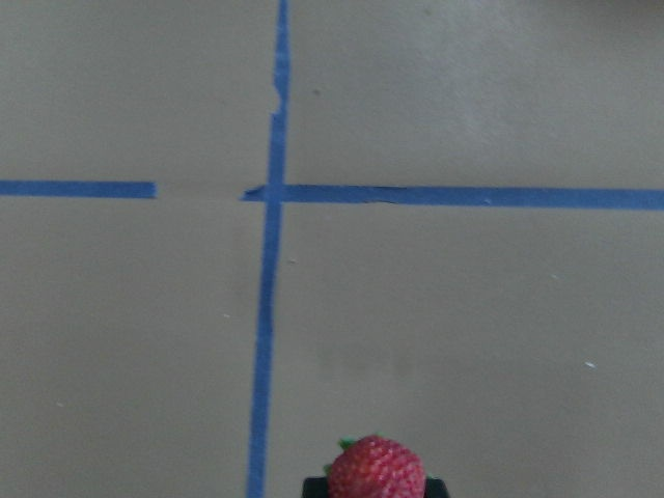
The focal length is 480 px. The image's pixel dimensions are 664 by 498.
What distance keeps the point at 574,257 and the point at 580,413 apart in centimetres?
7.4

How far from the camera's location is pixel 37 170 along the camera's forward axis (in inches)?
11.61

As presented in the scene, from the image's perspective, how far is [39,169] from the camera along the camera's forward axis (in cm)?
29.5

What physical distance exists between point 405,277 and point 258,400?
10.1cm

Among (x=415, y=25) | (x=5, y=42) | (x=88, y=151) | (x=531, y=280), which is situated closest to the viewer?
(x=531, y=280)

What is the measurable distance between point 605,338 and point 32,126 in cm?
34.7

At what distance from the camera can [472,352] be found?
0.782 feet

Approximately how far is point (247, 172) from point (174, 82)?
2.90 inches

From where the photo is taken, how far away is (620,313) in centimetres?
22.9

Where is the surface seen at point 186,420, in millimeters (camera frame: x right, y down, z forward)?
(-80, 94, 260)

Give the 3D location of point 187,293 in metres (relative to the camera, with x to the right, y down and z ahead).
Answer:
(-0.082, 0.026, 0.268)

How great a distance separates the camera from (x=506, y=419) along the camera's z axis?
232mm

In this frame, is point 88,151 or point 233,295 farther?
point 88,151

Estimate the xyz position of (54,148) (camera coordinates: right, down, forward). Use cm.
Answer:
(-17.1, -6.1, 29.5)

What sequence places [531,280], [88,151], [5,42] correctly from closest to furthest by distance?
1. [531,280]
2. [88,151]
3. [5,42]

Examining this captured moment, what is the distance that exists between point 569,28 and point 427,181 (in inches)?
4.22

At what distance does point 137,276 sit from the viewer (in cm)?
27.5

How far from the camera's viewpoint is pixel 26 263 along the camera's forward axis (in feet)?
0.948

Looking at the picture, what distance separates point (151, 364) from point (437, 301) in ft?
0.525

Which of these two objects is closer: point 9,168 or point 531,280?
point 531,280

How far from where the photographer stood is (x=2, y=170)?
0.982ft

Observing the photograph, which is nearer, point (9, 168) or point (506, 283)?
point (506, 283)

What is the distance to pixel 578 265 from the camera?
0.770 ft
